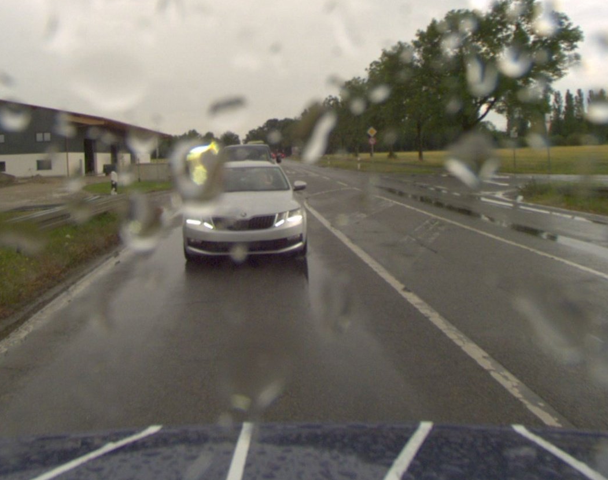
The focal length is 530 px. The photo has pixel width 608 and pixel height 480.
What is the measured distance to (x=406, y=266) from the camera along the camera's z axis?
772 cm

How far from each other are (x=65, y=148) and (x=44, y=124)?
4.02 meters

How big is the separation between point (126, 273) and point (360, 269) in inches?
131

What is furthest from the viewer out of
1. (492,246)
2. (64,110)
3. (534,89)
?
(64,110)

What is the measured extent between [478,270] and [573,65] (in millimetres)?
38356

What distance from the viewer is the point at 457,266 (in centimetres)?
771

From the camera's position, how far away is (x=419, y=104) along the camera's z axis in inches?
1762

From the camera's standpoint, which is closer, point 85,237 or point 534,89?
point 85,237

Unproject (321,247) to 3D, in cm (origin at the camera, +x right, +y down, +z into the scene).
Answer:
(27, 9, 921)

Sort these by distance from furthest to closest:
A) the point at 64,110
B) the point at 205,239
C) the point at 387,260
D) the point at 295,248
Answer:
the point at 64,110 > the point at 387,260 > the point at 295,248 > the point at 205,239

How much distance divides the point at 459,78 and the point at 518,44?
218 inches

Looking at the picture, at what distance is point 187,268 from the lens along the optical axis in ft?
24.7

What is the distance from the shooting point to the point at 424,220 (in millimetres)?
12477

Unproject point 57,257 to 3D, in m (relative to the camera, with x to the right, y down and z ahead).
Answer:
(-3.81, 0.27, 7.88)

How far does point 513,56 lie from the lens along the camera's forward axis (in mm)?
38911

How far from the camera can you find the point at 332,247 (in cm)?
921

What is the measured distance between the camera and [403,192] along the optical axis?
20.2m

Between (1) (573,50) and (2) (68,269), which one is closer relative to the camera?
(2) (68,269)

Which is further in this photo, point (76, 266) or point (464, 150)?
point (464, 150)

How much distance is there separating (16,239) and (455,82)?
1469 inches

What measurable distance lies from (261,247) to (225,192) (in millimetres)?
2136

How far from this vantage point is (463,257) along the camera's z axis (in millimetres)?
8363

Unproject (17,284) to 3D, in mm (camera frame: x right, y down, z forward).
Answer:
(-3459, 538, 6161)
